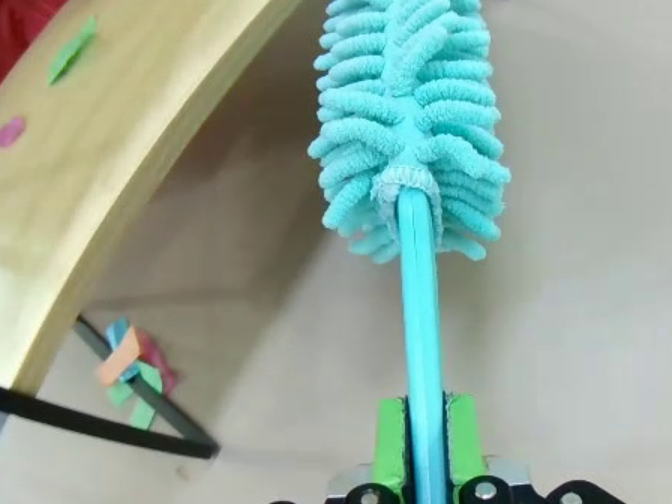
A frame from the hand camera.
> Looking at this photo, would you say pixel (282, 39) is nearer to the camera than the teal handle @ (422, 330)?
no
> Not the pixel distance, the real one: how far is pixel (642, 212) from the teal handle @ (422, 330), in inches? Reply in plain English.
That's roughly 8.4 inches.
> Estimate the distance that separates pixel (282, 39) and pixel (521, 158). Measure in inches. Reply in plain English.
Roughly 9.2 inches.
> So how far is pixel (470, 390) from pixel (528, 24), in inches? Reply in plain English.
Roughly 10.5 inches in a straight line.
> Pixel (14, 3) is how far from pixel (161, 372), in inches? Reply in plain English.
Roughly 14.5 inches in a straight line.
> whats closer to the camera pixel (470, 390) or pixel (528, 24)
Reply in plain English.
pixel (470, 390)
